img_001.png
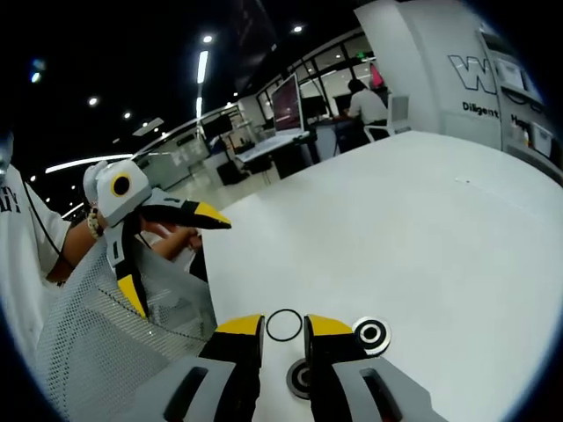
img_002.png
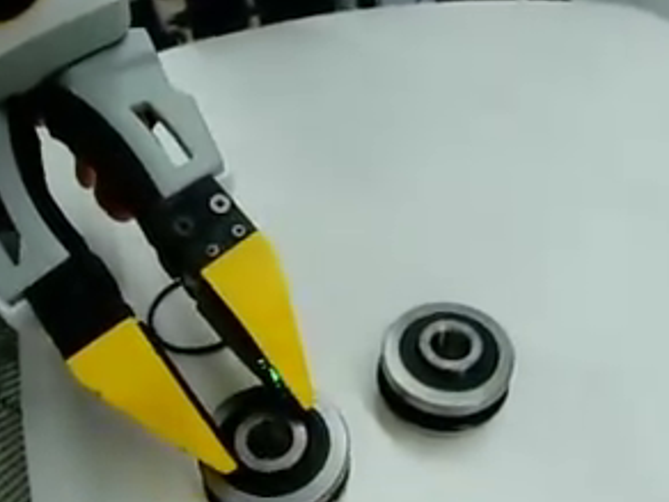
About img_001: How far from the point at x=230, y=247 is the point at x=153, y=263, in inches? 6.4 in.
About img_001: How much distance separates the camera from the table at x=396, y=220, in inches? 10.9 in.
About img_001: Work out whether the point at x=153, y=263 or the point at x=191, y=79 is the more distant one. The point at x=191, y=79.
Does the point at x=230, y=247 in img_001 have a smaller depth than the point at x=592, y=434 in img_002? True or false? False.
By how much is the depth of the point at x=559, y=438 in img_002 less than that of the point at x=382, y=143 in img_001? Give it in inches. 21.4 in.
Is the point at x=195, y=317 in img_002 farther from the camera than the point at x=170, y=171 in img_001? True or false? False.
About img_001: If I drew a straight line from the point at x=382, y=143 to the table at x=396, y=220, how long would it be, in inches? 23.0 in.
